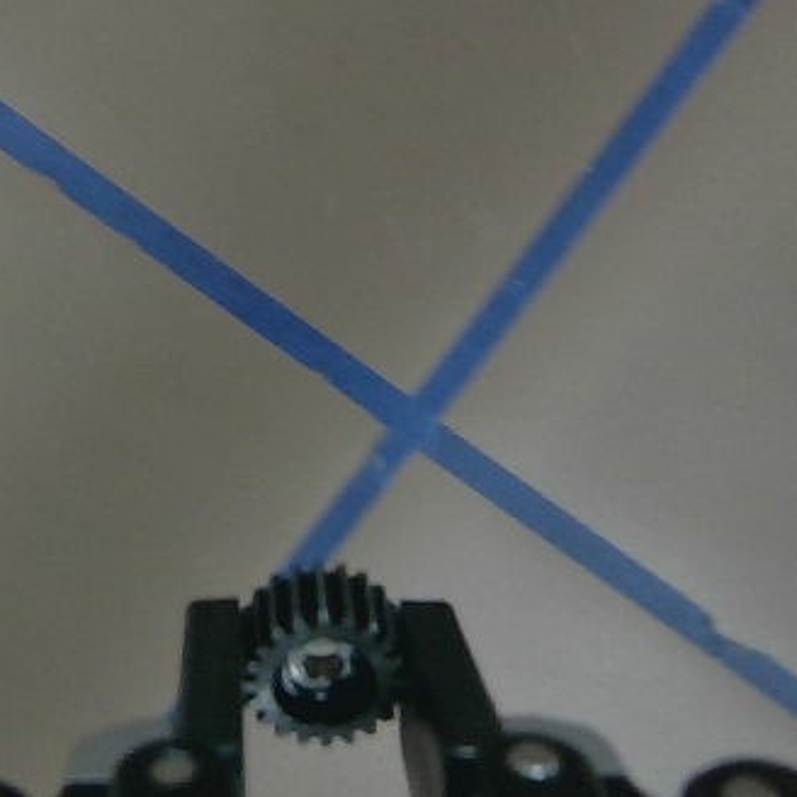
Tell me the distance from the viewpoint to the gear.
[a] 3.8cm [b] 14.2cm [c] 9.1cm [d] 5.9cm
[b]
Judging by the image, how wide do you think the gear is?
1.8cm
